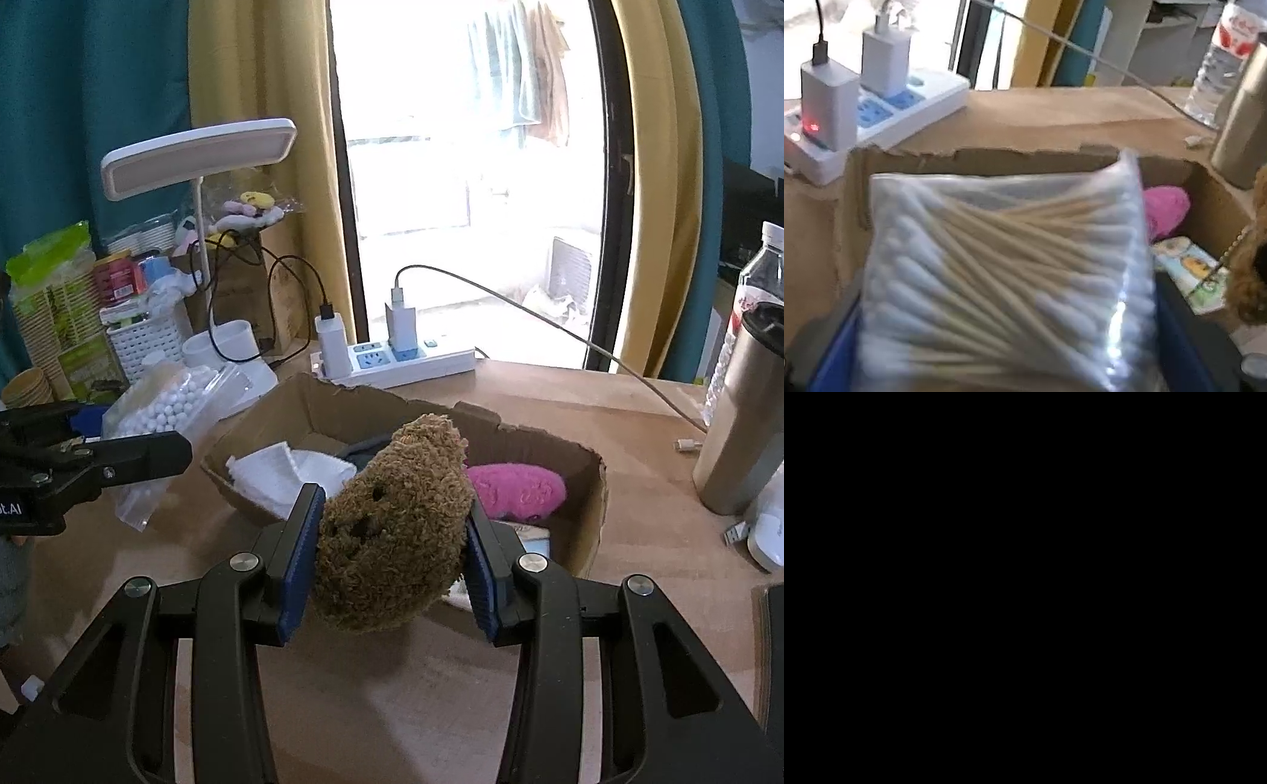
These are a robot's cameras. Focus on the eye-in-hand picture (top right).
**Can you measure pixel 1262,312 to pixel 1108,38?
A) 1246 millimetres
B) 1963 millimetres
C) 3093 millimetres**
A

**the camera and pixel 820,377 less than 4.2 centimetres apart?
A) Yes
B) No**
B

